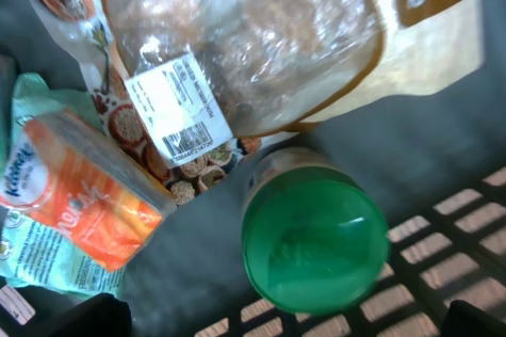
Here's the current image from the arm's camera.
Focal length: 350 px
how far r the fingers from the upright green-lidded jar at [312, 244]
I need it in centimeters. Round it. about 6 centimeters
